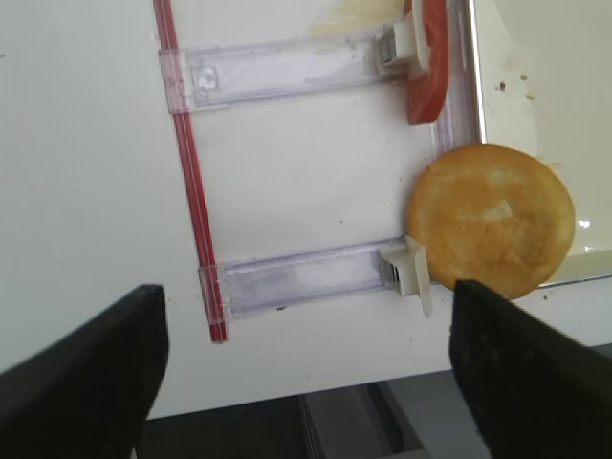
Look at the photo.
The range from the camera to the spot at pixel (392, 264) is 28.8 cm.
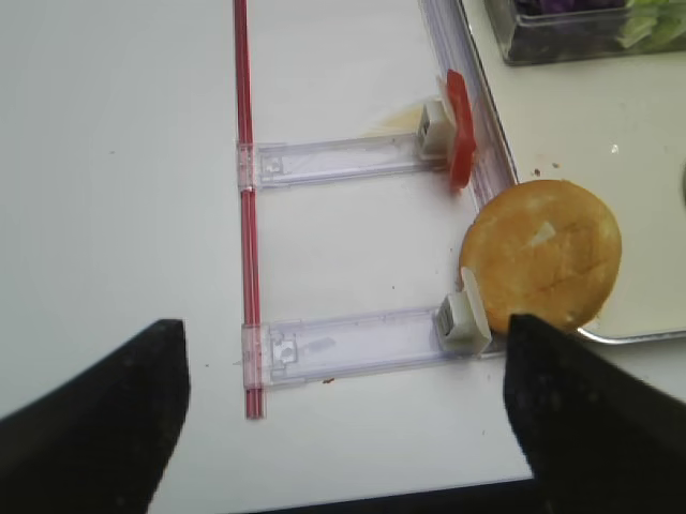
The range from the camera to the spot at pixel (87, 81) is 42.9 cm.
